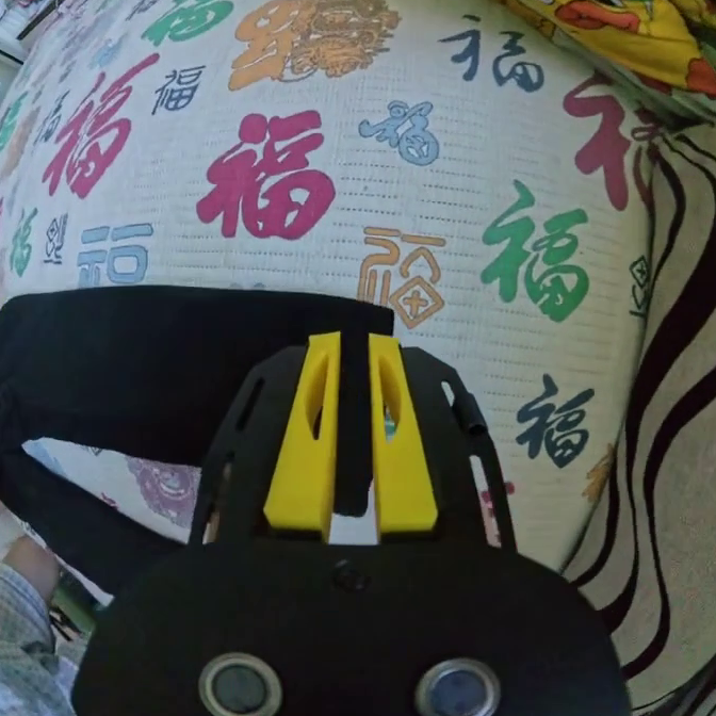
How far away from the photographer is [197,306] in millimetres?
301

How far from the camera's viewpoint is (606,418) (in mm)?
278

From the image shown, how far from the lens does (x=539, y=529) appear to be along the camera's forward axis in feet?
0.999

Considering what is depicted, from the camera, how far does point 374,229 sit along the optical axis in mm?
276

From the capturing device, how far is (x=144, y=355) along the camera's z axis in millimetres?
315

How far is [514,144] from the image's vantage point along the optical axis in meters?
0.250

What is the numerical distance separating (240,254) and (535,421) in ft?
1.174

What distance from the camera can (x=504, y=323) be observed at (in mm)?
278

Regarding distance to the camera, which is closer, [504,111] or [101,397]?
[504,111]

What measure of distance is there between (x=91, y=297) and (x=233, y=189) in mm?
255

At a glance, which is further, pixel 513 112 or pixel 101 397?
pixel 101 397

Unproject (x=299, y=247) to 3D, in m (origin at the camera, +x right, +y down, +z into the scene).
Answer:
(-0.057, -0.109, 0.283)

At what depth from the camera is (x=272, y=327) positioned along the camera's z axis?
0.299m

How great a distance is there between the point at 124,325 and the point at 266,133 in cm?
28.9

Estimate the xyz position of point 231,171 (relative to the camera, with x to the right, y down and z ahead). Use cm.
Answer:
(-13.9, -20.5, 27.5)

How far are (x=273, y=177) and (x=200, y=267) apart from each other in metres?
0.124

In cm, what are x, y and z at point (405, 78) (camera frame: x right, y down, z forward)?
(5.6, -31.3, 24.8)

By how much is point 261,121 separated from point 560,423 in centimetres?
47.3

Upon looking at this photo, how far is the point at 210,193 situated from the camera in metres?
0.280

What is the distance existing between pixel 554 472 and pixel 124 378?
542 millimetres
